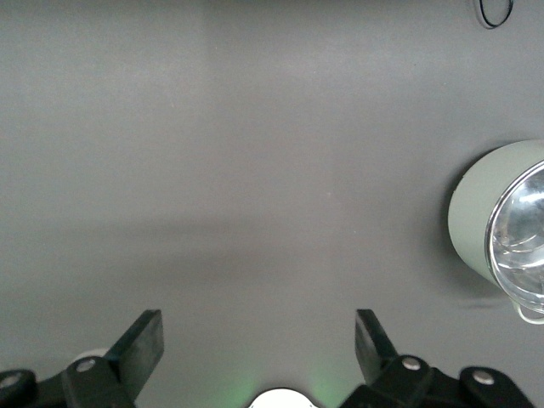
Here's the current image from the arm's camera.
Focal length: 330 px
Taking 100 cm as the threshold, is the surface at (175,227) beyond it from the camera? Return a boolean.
false
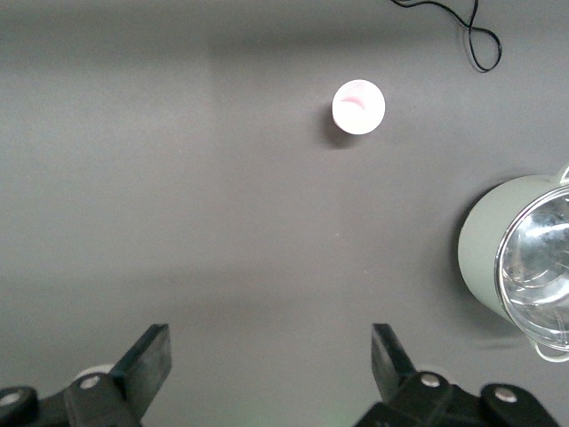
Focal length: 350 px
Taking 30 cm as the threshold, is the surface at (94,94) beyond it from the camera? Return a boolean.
true
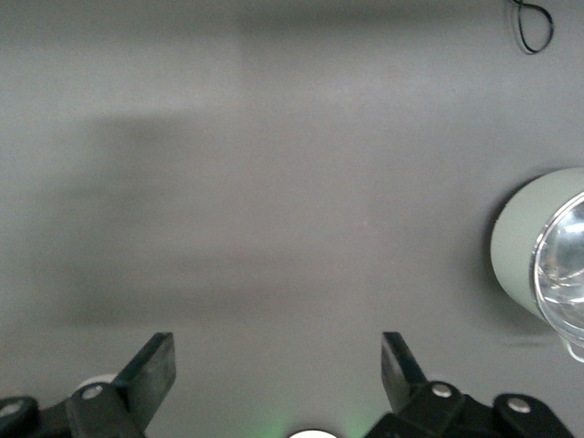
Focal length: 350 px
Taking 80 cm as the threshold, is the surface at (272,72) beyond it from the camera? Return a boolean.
false
